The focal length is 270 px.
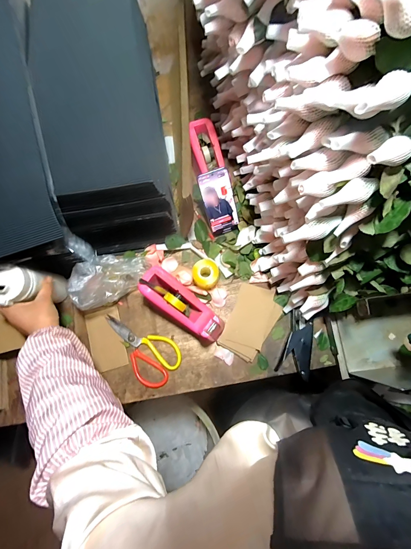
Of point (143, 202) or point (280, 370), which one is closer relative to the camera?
point (143, 202)

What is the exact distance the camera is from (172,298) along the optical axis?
0.557 meters

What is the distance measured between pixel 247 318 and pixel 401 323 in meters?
0.347

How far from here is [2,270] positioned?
1.560 ft

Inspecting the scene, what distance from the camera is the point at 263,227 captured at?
0.590 meters

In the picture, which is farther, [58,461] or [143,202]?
[143,202]

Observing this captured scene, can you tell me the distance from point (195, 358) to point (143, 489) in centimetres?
35.2

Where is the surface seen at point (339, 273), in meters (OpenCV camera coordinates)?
(0.236, -0.001, 0.472)

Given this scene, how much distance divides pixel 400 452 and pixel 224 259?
46.2 cm

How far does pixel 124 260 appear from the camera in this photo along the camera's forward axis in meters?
0.627

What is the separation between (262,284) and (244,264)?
0.067 m

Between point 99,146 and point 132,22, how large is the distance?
266mm

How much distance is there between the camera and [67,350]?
42.6cm

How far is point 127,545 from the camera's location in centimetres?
21.3

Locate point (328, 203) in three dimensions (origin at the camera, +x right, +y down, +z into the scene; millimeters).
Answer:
(163, -95, 356)

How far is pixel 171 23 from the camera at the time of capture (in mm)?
708

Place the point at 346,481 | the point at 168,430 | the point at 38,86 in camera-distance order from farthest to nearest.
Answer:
the point at 168,430 > the point at 38,86 > the point at 346,481

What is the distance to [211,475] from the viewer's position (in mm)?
314

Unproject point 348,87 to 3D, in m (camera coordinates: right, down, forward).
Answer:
(0.164, -0.214, 0.306)

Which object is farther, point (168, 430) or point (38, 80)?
point (168, 430)

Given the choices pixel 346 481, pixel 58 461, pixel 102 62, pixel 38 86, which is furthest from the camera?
pixel 102 62

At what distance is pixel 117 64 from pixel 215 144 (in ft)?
0.843

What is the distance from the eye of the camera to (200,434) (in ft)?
4.034
